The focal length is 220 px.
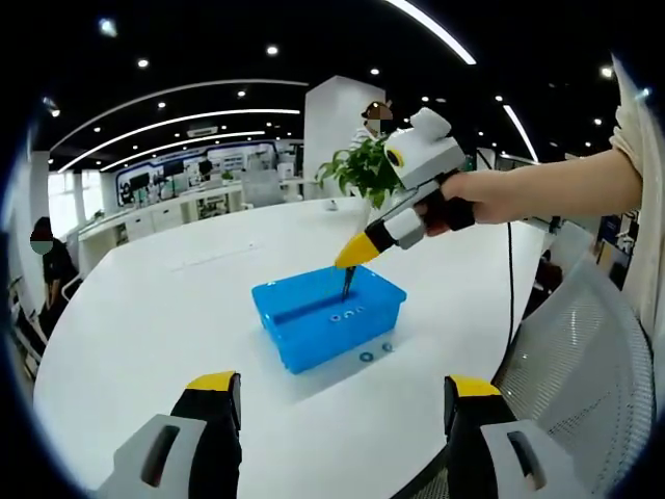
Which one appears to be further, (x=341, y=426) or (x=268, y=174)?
(x=268, y=174)

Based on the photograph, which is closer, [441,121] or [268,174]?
[441,121]

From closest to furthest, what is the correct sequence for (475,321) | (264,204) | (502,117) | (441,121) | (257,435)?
1. (257,435)
2. (441,121)
3. (475,321)
4. (264,204)
5. (502,117)

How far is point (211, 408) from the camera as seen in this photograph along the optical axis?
63 millimetres

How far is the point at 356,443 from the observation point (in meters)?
0.15

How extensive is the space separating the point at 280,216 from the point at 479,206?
31.18 inches

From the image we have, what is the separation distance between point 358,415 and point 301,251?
0.42m

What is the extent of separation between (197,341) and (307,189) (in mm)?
3266

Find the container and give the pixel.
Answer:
(313, 323)

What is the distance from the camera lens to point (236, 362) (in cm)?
22.2

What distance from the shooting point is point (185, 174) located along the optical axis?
136.26 inches

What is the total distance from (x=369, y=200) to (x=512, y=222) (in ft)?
3.47

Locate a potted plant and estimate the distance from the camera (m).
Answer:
(358, 167), 0.685 m

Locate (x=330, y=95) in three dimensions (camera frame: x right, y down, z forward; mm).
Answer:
(-196, -2430, 2328)

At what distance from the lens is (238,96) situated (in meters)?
2.66

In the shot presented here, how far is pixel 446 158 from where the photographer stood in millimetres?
179

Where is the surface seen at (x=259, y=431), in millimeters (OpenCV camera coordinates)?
(-79, 148, 149)

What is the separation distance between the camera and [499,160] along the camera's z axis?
138.01 inches

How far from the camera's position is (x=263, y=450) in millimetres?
132
